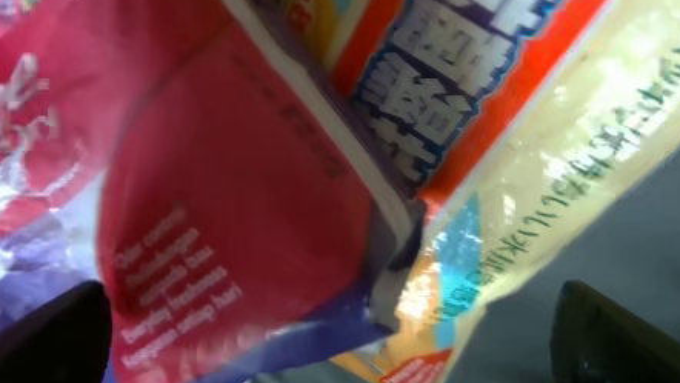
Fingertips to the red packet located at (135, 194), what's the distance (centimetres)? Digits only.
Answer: 4.1
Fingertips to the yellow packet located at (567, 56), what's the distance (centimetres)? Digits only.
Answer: 7.5
